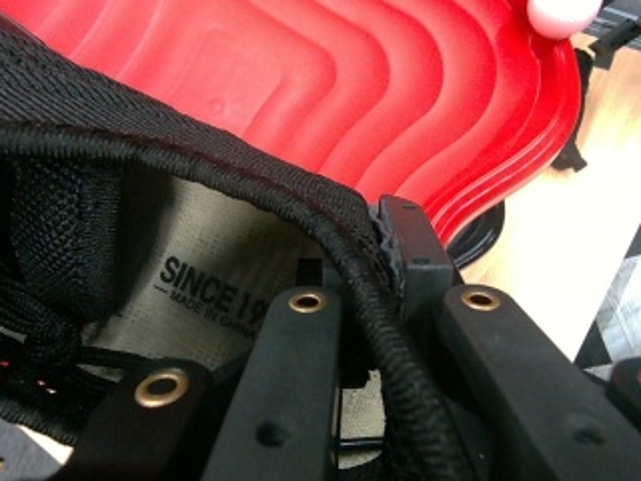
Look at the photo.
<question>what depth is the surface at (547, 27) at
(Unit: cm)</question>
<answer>around 19.6 centimetres</answer>
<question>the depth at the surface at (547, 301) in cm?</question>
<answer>around 47.6 centimetres</answer>
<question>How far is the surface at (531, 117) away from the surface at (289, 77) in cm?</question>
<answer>around 12.1 centimetres</answer>
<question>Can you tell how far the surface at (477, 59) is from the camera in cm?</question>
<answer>around 21.6 centimetres</answer>
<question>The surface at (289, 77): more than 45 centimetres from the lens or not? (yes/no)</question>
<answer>no</answer>
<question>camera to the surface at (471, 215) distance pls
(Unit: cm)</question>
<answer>around 21.4 centimetres</answer>
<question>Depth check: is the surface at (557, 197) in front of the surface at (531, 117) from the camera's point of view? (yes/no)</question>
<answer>no</answer>
